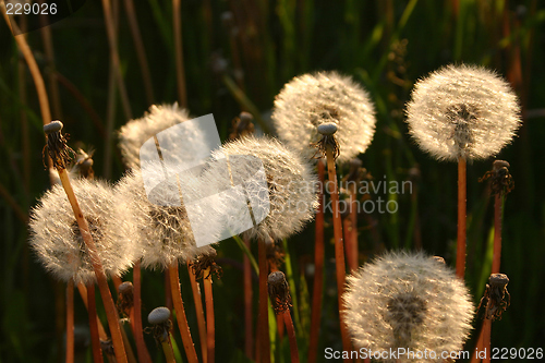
Can I get the width of the dandelion seed at [408, 305]? Use centimetres.
Answer:
4.4
How far apart, point to point, are the dandelion stem at [337, 244] and the dandelion seed at [408, 305]? Use centimetres.
Answer:
3.9
